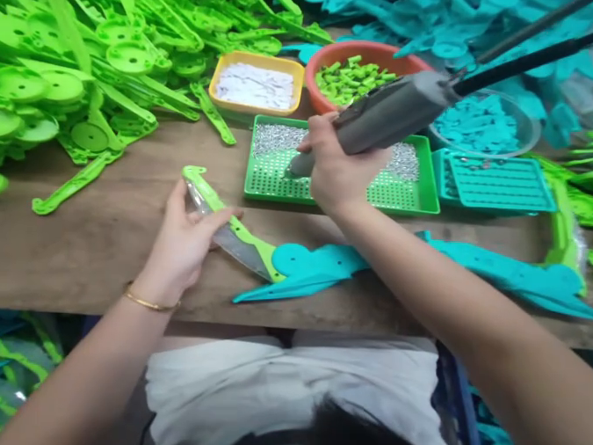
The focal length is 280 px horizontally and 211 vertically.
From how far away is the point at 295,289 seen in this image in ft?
1.01

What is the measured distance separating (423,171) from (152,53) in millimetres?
378

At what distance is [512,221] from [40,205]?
616 millimetres

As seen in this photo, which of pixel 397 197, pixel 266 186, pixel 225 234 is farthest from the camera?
pixel 397 197

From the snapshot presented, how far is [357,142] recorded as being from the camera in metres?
0.22

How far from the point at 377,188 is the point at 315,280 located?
0.617 feet

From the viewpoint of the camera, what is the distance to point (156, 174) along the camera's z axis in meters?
0.32

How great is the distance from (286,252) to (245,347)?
0.26 meters

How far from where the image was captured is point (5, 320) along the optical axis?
21.75 inches

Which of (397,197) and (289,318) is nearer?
(289,318)

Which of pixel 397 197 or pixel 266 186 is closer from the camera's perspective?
pixel 266 186

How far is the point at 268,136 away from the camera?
0.36 metres

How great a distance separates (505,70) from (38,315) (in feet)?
2.97

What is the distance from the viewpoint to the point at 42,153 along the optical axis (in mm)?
282

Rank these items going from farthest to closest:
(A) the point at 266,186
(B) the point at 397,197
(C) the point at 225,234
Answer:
(B) the point at 397,197, (A) the point at 266,186, (C) the point at 225,234

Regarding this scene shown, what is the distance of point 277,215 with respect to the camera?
1.188ft

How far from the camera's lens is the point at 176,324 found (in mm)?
481

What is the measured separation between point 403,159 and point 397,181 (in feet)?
0.14

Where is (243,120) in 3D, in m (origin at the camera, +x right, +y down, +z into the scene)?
(-0.077, -0.200, 0.379)

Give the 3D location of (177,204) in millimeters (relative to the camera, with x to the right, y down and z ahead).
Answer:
(-127, -25, 280)

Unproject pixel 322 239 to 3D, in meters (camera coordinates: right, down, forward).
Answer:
(0.030, 0.026, 0.371)

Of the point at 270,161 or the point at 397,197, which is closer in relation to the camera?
the point at 270,161

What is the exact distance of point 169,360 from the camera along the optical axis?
0.44m
